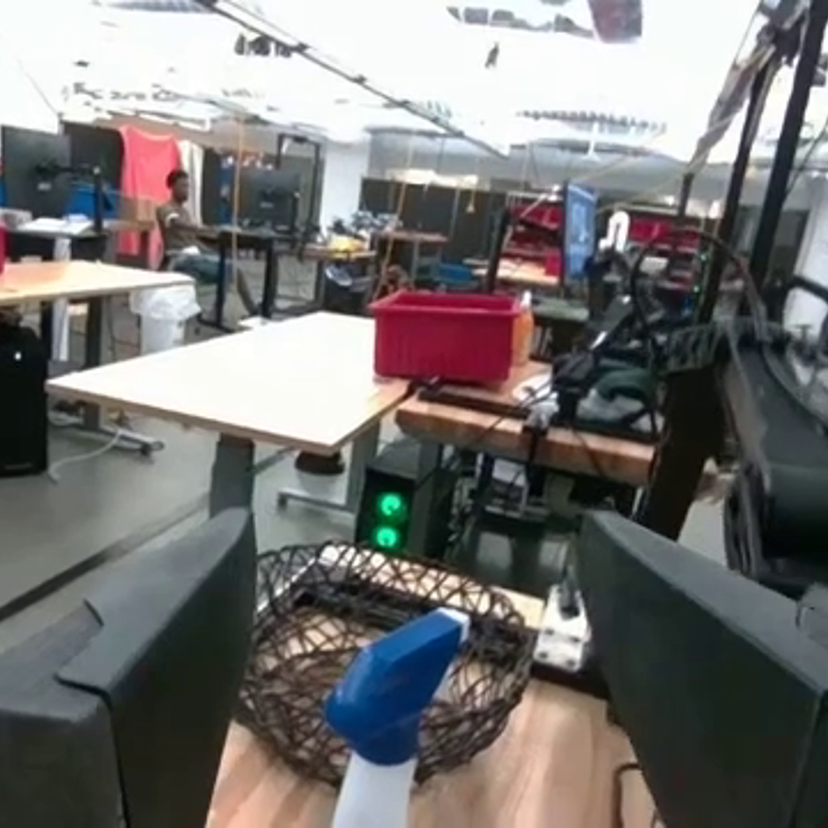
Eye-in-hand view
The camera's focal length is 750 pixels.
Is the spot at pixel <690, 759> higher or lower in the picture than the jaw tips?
lower
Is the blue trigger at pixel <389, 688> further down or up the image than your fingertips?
down
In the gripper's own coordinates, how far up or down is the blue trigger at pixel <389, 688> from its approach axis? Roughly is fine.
19 cm down
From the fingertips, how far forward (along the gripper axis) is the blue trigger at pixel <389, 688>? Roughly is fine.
20 cm
